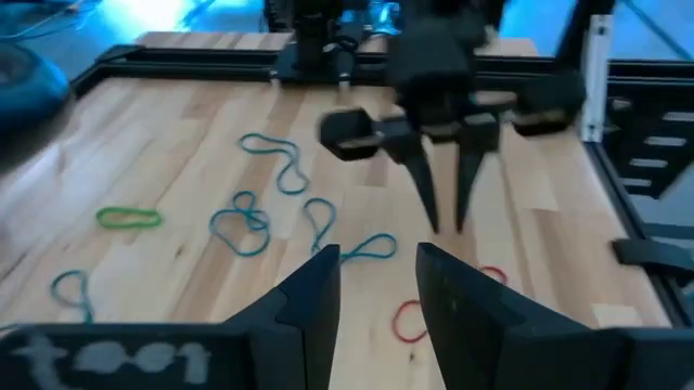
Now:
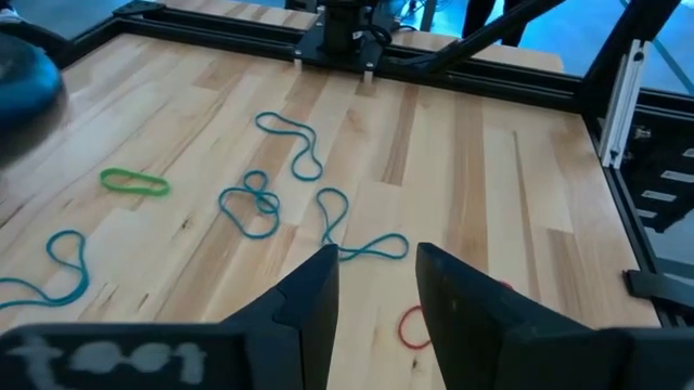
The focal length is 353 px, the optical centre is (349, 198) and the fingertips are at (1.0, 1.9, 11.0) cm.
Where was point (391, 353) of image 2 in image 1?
[388, 347]
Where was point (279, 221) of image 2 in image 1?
[269, 236]
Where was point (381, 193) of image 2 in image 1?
[366, 197]
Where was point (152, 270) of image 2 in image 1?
[153, 298]
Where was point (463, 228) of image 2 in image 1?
[449, 219]
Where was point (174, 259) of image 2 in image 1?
[172, 285]
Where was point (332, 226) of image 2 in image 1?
[320, 235]
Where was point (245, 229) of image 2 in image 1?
[237, 248]
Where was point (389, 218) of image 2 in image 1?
[376, 219]
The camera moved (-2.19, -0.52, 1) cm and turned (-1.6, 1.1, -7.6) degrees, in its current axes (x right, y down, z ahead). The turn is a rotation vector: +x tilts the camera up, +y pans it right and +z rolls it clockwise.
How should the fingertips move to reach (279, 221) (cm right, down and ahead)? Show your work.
Match in image 1: (269, 236)
Lens distortion: small
Corrected for the turn = (269, 236) rotated by (1.6, -1.1, 7.6) degrees = (258, 215)
Shift in x = 258 - 279 = -21 px
Pixels from centre = 258 - 349 = -91 px
Depth = (focal length * move right - pixels from centre * move ahead) / shift = (353 * (-2.19) - (-91) * 1) / (-21) = (-773.07 - (-91)) / (-21) = -682.07 / (-21) = 32.5 cm
Right of the camera = (x - centre x) * depth / focal length = (279 - 349) * 32.5 / 353 = -6.4 cm
Down from the camera = (y - centre y) * depth / focal length = (221 - 198) * 32.5 / 353 = 2.1 cm
From the fingertips = (right, down, depth) - fingertips = (-6.4, 2.1, 32.5) - (1.0, 1.9, 11.0) = (-7.4, 0.2, 21.5) cm
Between the fingers? no
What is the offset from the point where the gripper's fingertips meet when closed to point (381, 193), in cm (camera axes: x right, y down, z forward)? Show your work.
Match in image 1: (366, 197)
Lens distortion: small
Corrected for the turn = (366, 197) rotated by (1.6, -1.1, 7.6) degrees = (360, 189)
Shift in x = 360 - 381 = -21 px
Pixels from centre = 360 - 349 = 11 px
Depth = (focal length * move right - pixels from centre * move ahead) / shift = (353 * (-2.19) - 11 * 1) / (-21) = (-773.07 - 11) / (-21) = -784.07 / (-21) = 37.3 cm
Right of the camera = (x - centre x) * depth / focal length = (381 - 349) * 37.3 / 353 = 3.4 cm
Down from the camera = (y - centre y) * depth / focal length = (193 - 198) * 37.3 / 353 = -0.5 cm
From the fingertips = (right, down, depth) - fingertips = (3.4, -0.5, 37.3) - (1.0, 1.9, 11.0) = (2.4, -2.4, 26.3) cm
Between the fingers? no
